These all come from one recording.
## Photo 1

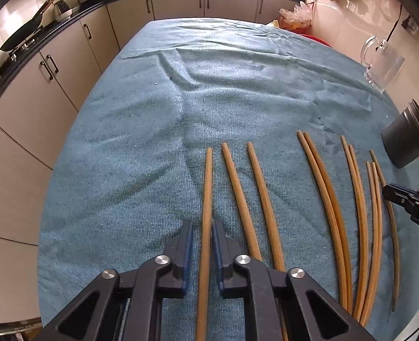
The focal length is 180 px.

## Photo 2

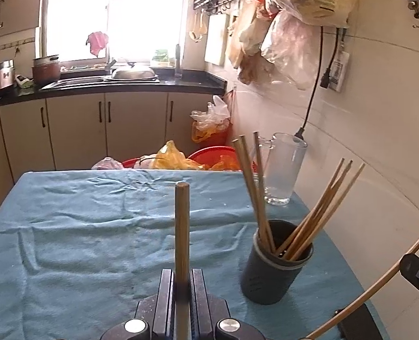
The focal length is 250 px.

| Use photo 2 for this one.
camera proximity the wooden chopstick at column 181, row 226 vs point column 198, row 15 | wooden chopstick at column 181, row 226 |
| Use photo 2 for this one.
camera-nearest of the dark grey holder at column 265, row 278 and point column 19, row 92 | dark grey holder at column 265, row 278 |
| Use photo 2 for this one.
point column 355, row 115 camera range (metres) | 0.548 |
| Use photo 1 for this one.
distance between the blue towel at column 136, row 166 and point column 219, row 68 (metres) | 0.167 |
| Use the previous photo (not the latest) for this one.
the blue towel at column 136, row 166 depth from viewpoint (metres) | 0.142 |
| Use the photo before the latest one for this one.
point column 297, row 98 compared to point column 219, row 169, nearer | point column 219, row 169 |
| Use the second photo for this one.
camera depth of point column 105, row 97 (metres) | 1.319 |
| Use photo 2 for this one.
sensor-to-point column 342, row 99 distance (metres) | 0.592 |
